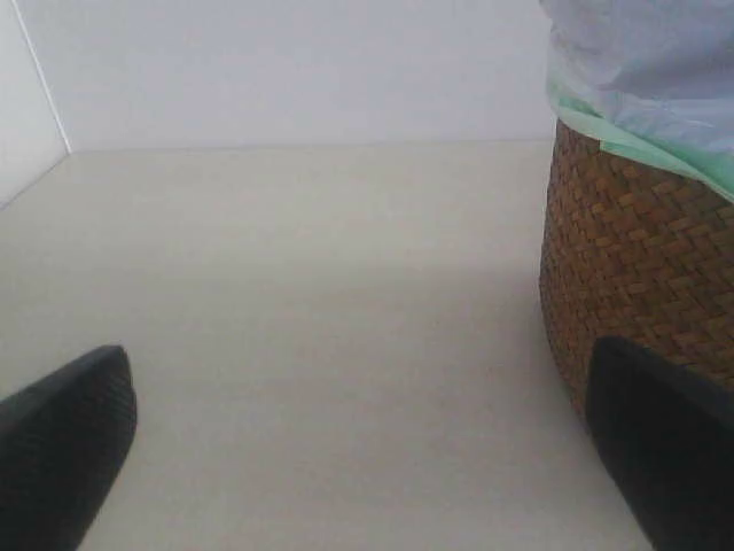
<question>When you look at this picture and think about how far things are from the camera, which would you say is nearer, the spot at pixel 340,264 or the wastebasket at 641,263?</question>
<answer>wastebasket at 641,263</answer>
<question>Say the depth of the spot at pixel 545,480. I need it in mm. Leave out the unit.</question>
<answer>293</answer>
<question>How much distance separates the camera from the spot at pixel 289,64 in mm? Leave out the unit.</question>
<answer>643</answer>
<question>Which one is less deep in the scene, the spot at pixel 504,187 or the spot at pixel 255,107?</question>
<answer>spot at pixel 504,187</answer>
<question>From the camera's point of view, which is nearer: the spot at pixel 39,176 or the spot at pixel 449,304?</question>
<answer>spot at pixel 449,304</answer>
<question>Measure the straight-line distance from the wastebasket at 641,263 to the spot at pixel 504,187. I need it in mm. Leave out the unit.</question>
<answer>334</answer>
<question>Please compute the straight-line distance between the spot at pixel 545,480 and the spot at pixel 255,107. I need it in mm. Leave out the unit.</question>
<answer>527</answer>
